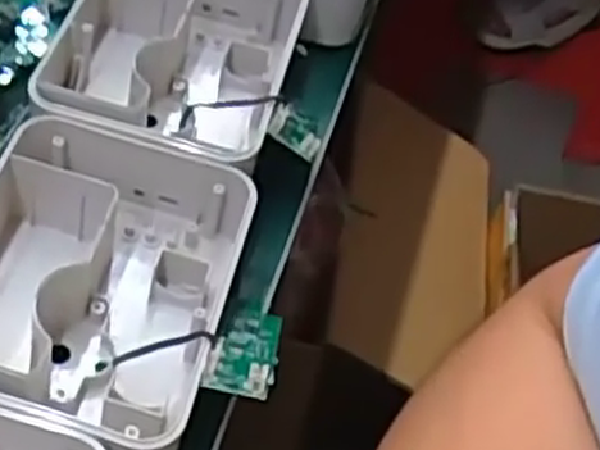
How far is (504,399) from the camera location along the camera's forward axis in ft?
1.049

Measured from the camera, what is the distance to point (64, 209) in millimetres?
392

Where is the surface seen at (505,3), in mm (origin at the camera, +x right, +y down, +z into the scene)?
(257, -281, 1307)

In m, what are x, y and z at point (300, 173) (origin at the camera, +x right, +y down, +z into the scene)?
(0.000, -0.021, 0.415)

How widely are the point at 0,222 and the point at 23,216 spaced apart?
1.1 centimetres

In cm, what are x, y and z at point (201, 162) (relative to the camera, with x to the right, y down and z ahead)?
(-3.9, -2.5, 39.5)

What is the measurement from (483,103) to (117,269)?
1.064m

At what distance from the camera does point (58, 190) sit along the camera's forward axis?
1.263 feet

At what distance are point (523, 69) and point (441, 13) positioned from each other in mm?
236

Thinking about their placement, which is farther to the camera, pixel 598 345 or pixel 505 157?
pixel 505 157

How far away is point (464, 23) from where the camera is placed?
1280mm

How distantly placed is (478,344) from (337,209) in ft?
1.895

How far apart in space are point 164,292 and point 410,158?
75.3cm

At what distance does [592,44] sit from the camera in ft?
4.484

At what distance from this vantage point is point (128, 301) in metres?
0.392

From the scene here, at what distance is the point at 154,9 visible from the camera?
18.64 inches

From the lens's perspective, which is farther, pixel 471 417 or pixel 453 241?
pixel 453 241

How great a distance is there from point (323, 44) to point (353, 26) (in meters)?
0.018

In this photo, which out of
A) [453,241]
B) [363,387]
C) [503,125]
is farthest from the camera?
[503,125]

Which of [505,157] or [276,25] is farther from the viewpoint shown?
[505,157]

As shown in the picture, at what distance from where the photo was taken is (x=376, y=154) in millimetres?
1087

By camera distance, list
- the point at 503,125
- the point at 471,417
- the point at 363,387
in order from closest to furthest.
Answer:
the point at 471,417 → the point at 363,387 → the point at 503,125

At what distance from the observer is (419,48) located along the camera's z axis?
1.227 metres
